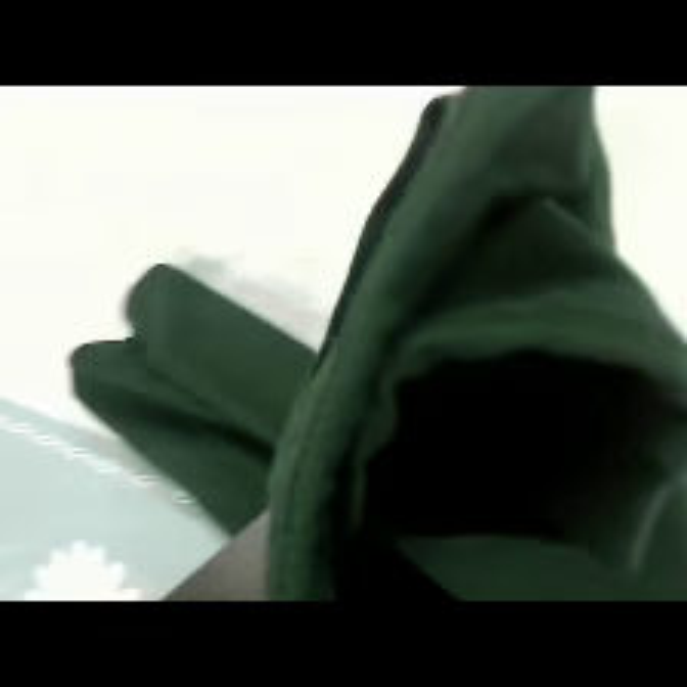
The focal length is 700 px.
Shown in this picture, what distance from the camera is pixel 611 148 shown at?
0.330 m

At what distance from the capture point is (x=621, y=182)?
32.8 centimetres

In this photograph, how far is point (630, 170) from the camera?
32.7 cm

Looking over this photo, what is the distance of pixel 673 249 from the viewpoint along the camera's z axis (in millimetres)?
315

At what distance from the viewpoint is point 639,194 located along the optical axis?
324 mm

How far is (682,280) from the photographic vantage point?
311 millimetres
